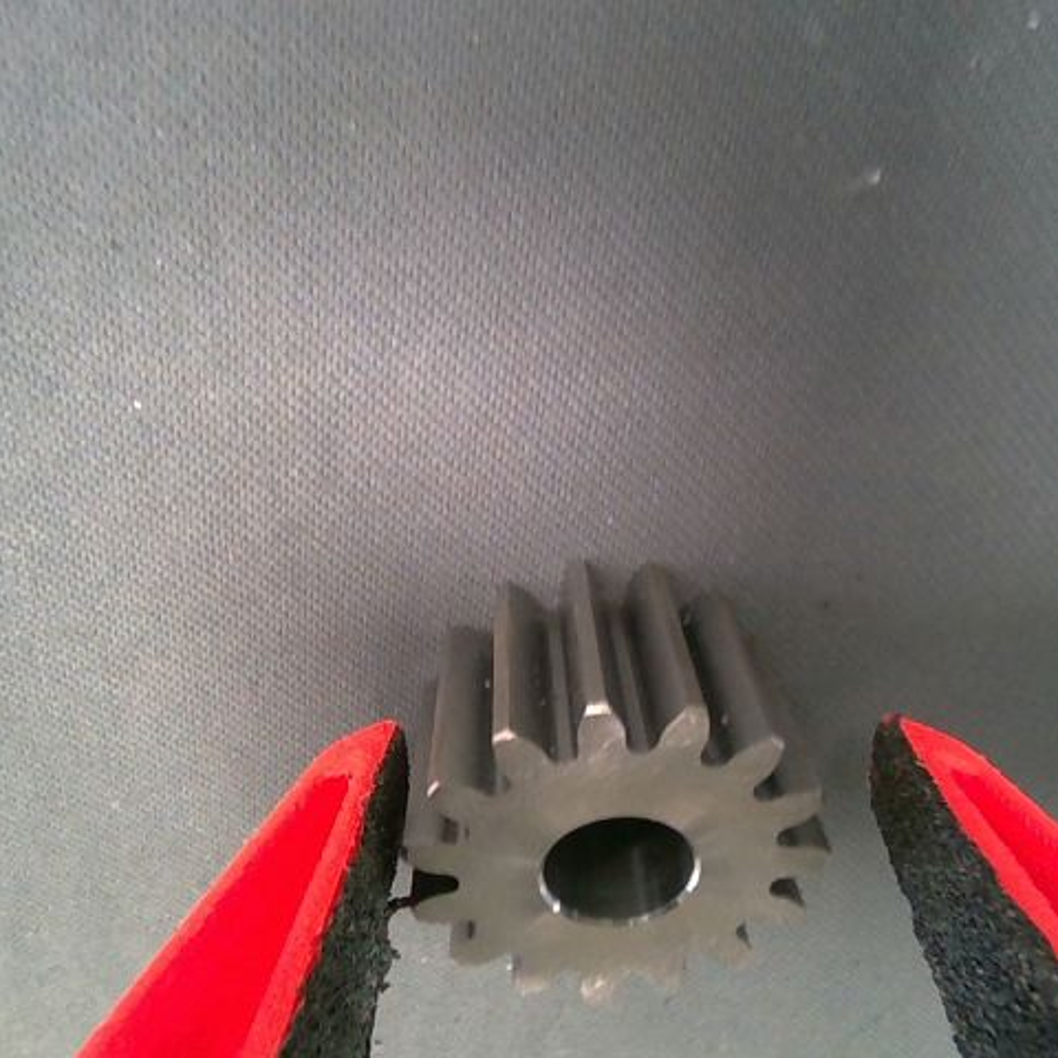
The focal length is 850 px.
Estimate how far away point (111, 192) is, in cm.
7.5
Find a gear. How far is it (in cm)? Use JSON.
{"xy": [616, 803], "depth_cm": 7.9}
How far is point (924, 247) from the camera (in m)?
0.081
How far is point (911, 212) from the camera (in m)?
0.079
